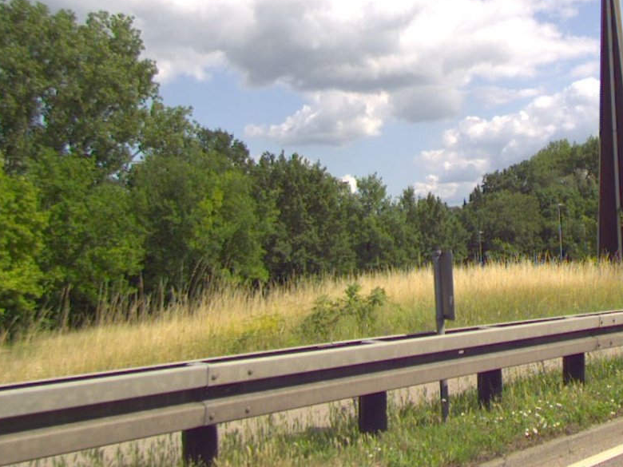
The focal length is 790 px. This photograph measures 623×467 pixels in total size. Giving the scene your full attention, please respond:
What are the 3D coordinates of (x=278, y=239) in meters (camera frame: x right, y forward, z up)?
(-2.65, 70.77, -0.48)

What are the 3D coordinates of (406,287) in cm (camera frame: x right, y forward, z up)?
(222, 1824, -120)

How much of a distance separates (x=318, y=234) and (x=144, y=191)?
16.6 m

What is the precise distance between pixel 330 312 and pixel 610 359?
6026 mm

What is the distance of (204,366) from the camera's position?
31.4 ft

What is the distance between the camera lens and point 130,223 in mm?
54234

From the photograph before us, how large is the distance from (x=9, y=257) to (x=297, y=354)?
39.3 metres

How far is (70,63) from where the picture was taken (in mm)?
74058

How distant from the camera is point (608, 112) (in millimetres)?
29065

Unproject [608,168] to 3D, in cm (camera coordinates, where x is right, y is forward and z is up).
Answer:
(1137, 2913, 240)

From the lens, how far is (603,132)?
2922cm

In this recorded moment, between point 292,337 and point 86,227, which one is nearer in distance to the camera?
point 292,337

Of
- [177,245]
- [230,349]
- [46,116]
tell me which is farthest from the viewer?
[46,116]

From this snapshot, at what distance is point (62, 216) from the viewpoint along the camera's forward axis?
172 ft

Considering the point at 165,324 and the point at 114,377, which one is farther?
the point at 165,324

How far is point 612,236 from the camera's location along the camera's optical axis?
2923 centimetres

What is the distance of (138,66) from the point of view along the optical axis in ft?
257

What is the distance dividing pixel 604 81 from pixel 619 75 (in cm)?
58

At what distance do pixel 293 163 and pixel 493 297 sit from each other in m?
59.3

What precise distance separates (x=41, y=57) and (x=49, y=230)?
89.7ft

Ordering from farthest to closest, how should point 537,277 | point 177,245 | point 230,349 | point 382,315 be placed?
1. point 177,245
2. point 537,277
3. point 382,315
4. point 230,349

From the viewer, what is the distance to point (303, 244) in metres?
71.3

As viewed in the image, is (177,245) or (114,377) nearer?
(114,377)
